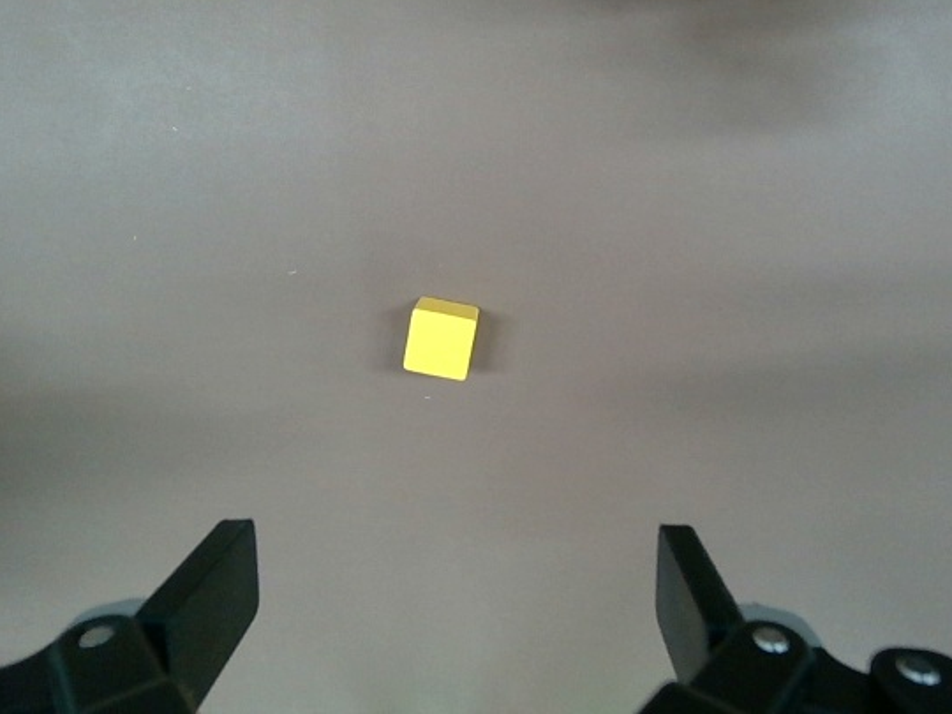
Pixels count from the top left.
[request] To pick up the yellow block, how wide is it across? In centimetres, please. Number only.
[reply] 4.7
